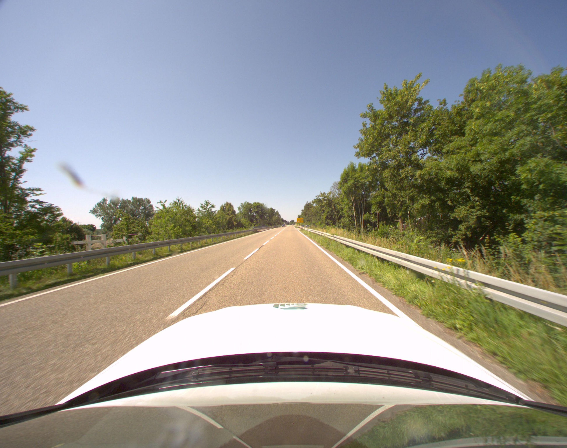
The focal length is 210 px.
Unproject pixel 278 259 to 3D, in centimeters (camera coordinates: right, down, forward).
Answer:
(-39, 154, 896)

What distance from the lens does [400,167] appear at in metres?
13.3

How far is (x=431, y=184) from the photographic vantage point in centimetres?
1197

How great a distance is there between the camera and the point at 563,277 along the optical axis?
4203mm

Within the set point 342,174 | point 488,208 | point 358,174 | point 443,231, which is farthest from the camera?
point 342,174

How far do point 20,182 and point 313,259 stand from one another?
60.2 ft

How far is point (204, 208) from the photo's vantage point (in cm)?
3100

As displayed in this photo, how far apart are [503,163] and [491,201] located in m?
4.13

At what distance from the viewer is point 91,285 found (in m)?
5.57

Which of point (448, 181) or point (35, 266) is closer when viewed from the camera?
point (35, 266)

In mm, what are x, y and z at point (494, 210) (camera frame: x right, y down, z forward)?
(10714, -617, 10977)

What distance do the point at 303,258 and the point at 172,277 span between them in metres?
5.04

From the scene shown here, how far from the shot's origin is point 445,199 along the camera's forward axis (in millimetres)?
13422

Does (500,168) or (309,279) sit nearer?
(309,279)

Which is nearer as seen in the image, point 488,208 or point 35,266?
point 35,266

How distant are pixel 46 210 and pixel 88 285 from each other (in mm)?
11752

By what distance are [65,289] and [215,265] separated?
3863mm

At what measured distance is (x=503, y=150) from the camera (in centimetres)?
704

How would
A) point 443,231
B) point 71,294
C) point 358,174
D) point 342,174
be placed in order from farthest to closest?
point 342,174
point 358,174
point 443,231
point 71,294

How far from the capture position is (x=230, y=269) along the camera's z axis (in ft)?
23.5

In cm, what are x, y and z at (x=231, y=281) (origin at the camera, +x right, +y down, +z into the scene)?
(-148, 154, 564)

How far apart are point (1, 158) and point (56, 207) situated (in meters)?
3.34

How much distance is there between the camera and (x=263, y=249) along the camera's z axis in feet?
42.1
